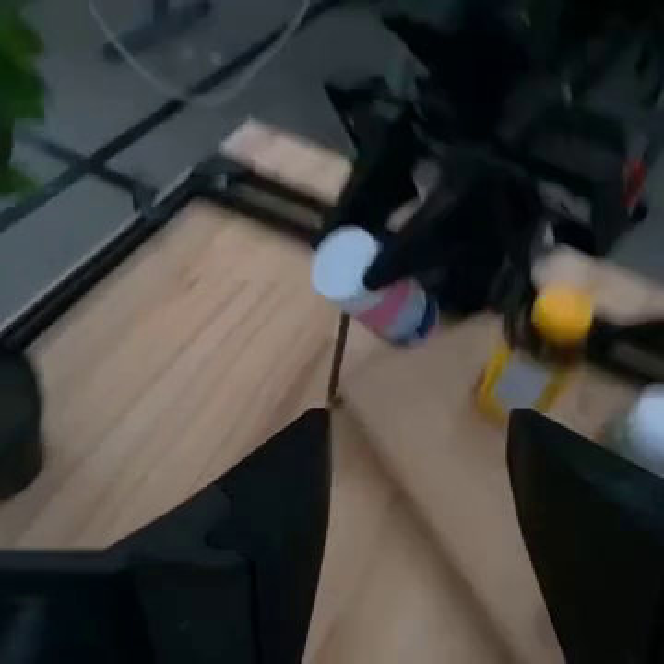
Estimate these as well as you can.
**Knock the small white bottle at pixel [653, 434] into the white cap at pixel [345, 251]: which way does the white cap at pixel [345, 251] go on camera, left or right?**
left

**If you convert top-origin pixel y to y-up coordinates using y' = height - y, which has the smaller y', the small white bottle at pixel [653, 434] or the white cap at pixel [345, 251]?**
the small white bottle

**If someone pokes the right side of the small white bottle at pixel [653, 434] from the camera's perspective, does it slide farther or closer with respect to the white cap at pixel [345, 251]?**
closer

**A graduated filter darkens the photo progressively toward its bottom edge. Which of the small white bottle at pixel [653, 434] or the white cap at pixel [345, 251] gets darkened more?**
the small white bottle

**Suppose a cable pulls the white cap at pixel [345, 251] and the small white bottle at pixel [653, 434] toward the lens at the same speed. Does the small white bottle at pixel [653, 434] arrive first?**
no

